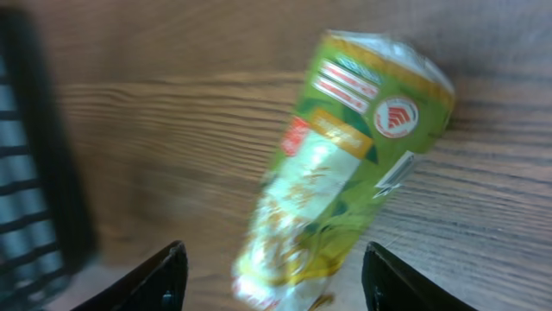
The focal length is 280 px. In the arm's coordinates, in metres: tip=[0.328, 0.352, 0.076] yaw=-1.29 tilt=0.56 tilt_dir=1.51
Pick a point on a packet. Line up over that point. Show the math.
Packet: pixel (373, 111)
Going straight down, the gripper lands at: (305, 225)
Error right in the picture: about 0.021 m
Error up in the picture: about 0.048 m
Picture right, in the arm's axes = (cos(yaw), sin(yaw)) = (cos(-1.29), sin(-1.29)) = (0.277, -0.961)
Picture up, in the arm's axes = (-sin(yaw), cos(yaw)) = (0.961, 0.277)
Move = error right * picture right + error up * picture up = 0.021 * (0.277, -0.961) + 0.048 * (0.961, 0.277) = (0.052, -0.007) m
New position = tip + move = (0.328, 0.352) + (0.052, -0.007) = (0.380, 0.345) m
Distance to move = sqrt(0.052^2 + (-0.007)^2) = 0.052 m
Already lined up (within 0.02 m)? 0.052 >= 0.02, so no
